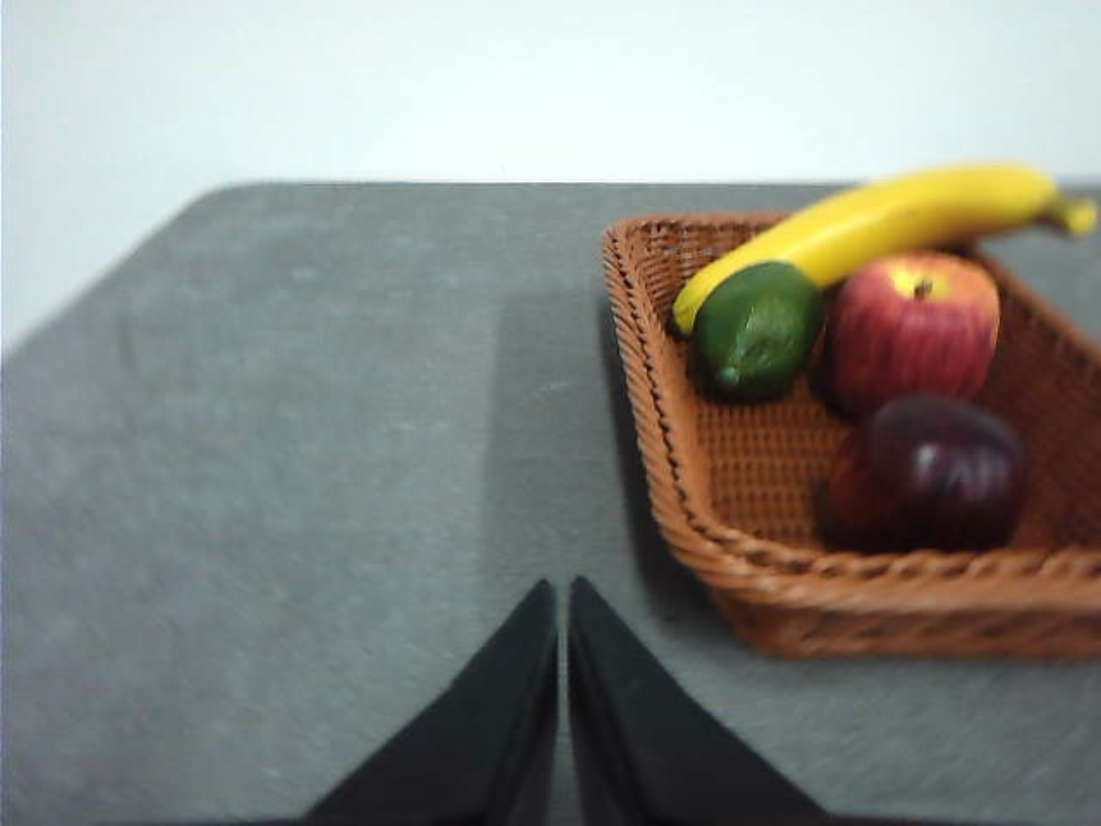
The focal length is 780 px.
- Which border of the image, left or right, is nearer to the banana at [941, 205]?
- right
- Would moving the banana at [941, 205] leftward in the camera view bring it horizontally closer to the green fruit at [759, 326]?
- yes
